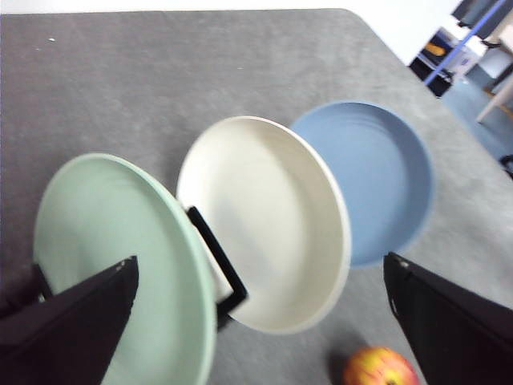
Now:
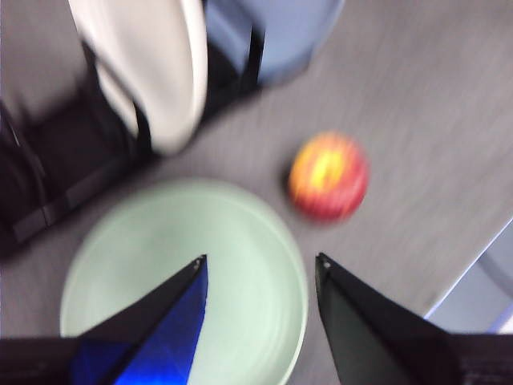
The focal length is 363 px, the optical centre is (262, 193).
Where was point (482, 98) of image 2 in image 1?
hidden
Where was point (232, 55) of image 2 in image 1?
hidden
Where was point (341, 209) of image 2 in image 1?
out of view
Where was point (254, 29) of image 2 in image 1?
hidden
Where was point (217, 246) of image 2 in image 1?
out of view
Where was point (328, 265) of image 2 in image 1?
on the gripper
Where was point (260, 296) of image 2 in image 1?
out of view
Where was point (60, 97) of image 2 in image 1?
hidden
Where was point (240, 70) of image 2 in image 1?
hidden
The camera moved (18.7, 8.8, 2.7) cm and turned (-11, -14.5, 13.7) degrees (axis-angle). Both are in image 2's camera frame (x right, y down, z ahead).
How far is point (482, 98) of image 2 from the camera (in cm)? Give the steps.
In image 1: hidden, so can't triangulate
Depth ≈ 43.2 cm
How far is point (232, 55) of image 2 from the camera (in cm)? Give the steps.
In image 1: hidden, so can't triangulate
Depth ≈ 39.2 cm
